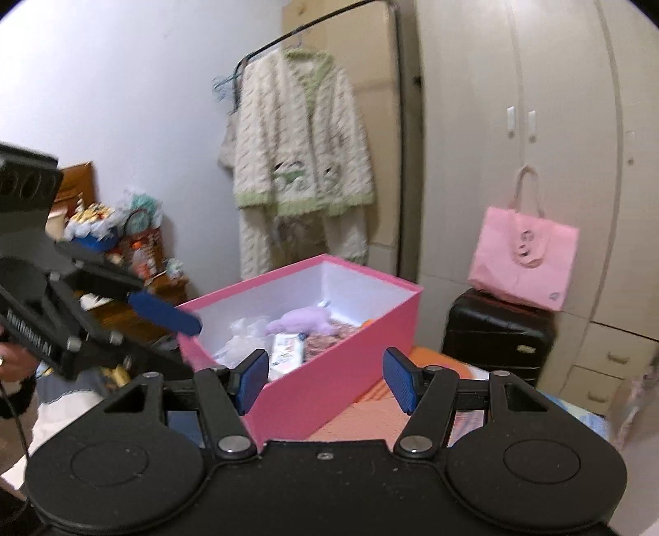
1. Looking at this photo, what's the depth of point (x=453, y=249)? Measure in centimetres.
Close to 103.2 cm.
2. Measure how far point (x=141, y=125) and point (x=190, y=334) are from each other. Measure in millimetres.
The distance is about 1407 mm.
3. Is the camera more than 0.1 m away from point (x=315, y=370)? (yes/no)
yes
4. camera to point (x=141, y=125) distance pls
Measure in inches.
Roughly 43.3 in.
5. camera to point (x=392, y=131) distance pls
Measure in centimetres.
Maybe 112.1 cm.
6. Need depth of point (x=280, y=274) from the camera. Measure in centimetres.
49.2 cm, roughly.
